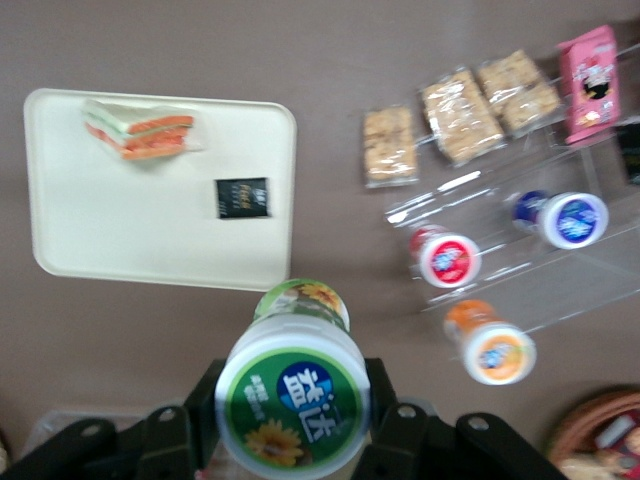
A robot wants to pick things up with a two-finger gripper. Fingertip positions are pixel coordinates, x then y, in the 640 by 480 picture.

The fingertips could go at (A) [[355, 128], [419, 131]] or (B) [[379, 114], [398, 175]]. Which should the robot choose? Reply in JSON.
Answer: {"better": "A", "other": "finger_hits_object"}

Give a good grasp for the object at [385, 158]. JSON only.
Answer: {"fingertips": [[357, 146], [420, 143]]}

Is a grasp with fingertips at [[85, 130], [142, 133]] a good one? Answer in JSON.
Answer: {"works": false, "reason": "finger_hits_object"}

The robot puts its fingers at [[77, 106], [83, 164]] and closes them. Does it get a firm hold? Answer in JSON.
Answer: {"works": false, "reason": "misses"}

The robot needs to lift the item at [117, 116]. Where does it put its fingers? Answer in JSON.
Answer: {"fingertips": [[113, 102], [113, 161]]}

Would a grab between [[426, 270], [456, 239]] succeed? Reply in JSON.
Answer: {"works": false, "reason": "too_narrow"}

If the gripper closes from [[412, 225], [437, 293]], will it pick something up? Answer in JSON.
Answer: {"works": true}

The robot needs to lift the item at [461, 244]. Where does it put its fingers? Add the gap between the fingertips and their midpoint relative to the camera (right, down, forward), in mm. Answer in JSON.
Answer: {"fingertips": [[417, 282], [465, 227]], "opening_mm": 78, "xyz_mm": [125, 16, 412]}

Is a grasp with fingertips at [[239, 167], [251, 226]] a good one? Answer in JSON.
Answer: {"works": true}

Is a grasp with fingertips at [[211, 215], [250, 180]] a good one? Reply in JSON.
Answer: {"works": false, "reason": "finger_hits_object"}

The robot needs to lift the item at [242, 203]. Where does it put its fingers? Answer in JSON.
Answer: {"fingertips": [[243, 170], [248, 222]]}

